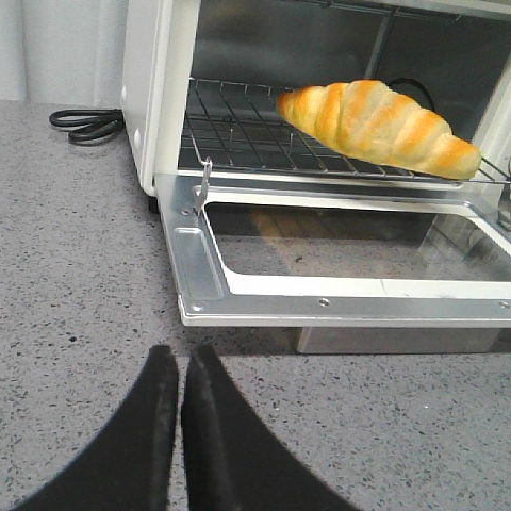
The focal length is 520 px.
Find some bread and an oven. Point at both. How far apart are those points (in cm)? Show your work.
Bread: at (369, 122), depth ≈ 37.2 cm
Oven: at (289, 233), depth ≈ 43.0 cm
Offset in the image plane ≈ 9.1 cm
Depth offset = 43.0 - 37.2 = 5.8 cm
Distance = sqrt(offset in the image plane^2 + depth offset^2) = sqrt(9.1^2 + 5.8^2) = 10.8 cm
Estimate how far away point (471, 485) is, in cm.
24.9
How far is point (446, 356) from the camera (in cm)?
32.8
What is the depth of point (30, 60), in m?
0.61
